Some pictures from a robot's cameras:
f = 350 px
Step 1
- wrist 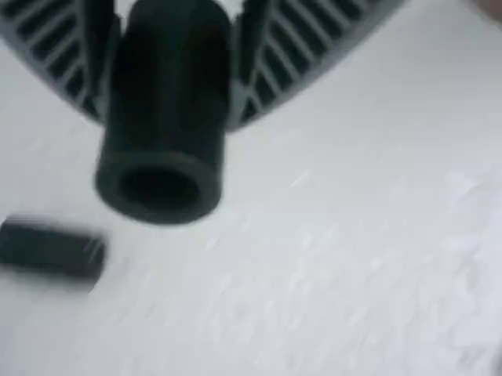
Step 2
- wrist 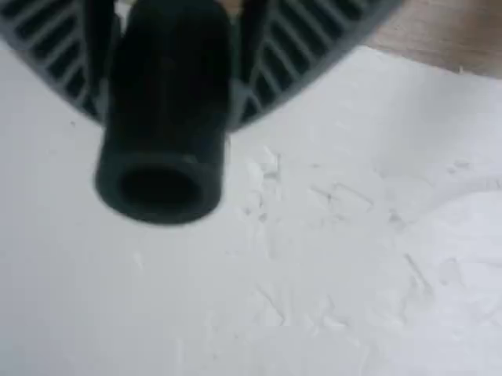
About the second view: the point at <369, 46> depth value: 7.7 inches
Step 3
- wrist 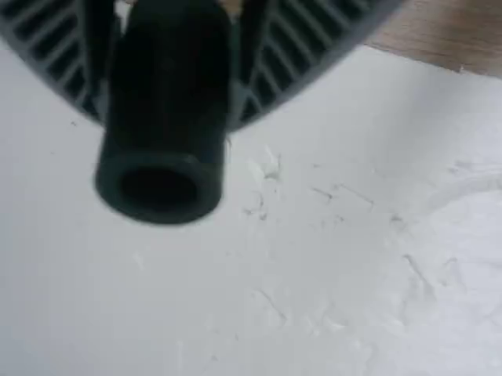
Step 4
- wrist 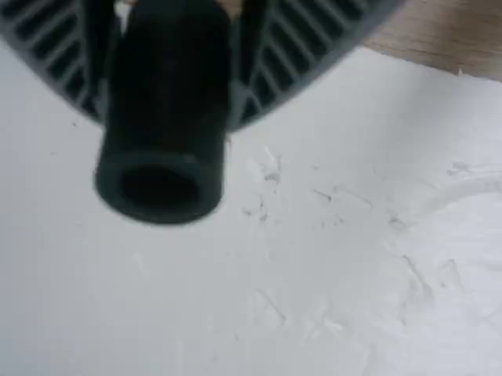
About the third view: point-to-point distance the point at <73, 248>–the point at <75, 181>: 1.7 inches
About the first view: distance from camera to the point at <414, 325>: 11.4 inches
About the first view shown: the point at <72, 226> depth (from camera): 10.0 inches
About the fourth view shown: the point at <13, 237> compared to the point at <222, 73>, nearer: The point at <222, 73>
